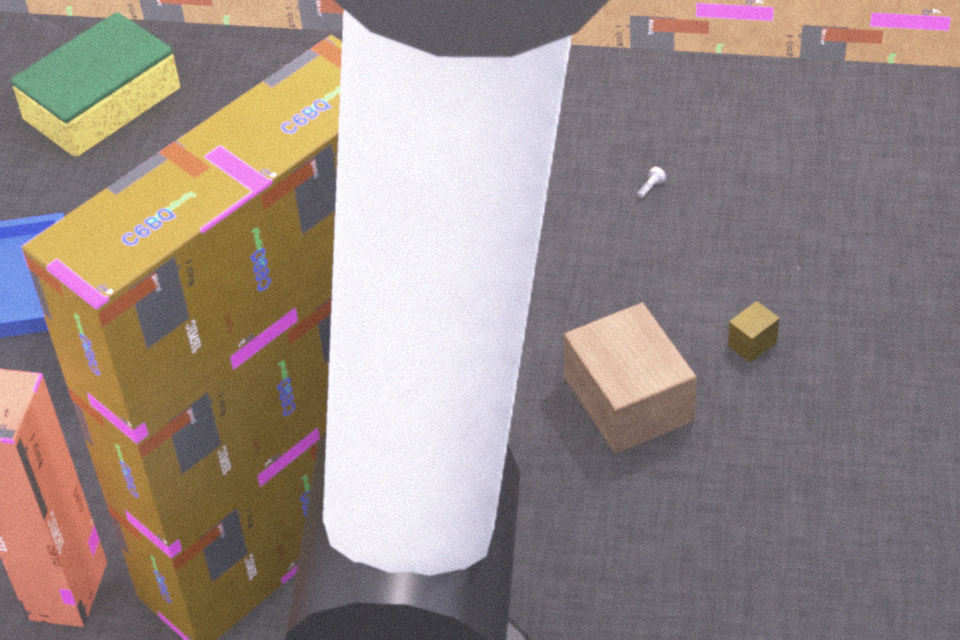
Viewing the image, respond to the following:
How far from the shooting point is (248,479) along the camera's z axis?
1.069 m

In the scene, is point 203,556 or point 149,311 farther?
point 203,556

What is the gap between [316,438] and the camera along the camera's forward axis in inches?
43.25

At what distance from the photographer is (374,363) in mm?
791

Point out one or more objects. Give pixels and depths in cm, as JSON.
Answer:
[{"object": "block", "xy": [629, 377], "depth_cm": 118.8}]

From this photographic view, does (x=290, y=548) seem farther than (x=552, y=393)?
No

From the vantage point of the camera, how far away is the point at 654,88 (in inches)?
56.04

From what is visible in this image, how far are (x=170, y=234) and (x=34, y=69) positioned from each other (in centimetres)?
53.7

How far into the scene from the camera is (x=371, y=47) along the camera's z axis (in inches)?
26.47

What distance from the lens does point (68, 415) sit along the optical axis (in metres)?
1.249

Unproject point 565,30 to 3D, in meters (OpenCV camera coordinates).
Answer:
(0.027, -0.092, 0.621)

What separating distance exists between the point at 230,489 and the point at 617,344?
0.903ft

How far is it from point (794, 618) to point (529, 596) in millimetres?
154

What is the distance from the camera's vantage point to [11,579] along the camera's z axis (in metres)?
1.115

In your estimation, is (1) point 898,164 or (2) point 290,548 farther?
(1) point 898,164

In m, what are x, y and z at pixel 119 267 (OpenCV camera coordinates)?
(-0.169, -0.025, 0.913)

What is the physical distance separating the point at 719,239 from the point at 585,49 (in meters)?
0.216

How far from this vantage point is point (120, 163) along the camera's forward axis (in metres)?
1.400
